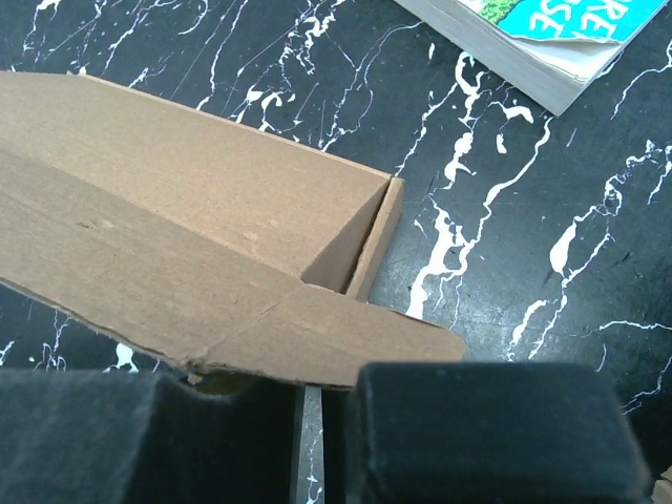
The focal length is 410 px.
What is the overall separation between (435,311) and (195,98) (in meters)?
0.19

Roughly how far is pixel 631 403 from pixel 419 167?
15.4cm

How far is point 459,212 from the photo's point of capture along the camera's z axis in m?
0.22

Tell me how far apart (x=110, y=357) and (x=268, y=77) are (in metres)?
0.19

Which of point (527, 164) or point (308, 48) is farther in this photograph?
point (308, 48)

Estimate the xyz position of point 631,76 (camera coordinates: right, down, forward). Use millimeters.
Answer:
(157, -96, 218)

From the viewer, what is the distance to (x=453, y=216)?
220mm

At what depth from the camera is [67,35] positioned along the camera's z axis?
11.05 inches

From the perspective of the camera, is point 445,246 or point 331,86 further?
point 331,86

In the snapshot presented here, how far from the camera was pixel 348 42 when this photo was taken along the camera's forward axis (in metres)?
0.25

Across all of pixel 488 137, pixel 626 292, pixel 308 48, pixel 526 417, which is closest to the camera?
pixel 526 417

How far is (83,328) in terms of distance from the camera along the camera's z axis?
0.792 feet

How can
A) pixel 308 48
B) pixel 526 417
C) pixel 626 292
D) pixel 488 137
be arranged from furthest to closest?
1. pixel 308 48
2. pixel 488 137
3. pixel 626 292
4. pixel 526 417

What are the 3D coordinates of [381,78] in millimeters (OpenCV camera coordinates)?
(26, -103, 240)

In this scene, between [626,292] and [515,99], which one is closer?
[626,292]

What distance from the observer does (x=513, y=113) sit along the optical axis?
0.22 meters

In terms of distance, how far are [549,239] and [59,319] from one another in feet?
0.92

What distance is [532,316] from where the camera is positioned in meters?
0.20

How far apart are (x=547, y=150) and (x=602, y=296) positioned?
0.262 feet

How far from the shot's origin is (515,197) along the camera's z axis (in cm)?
21.6

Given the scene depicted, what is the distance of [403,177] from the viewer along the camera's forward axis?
0.23 metres

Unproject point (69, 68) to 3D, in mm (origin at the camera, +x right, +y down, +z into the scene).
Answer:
(-182, -127, 278)

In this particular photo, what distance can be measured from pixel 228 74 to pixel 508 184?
0.589 feet
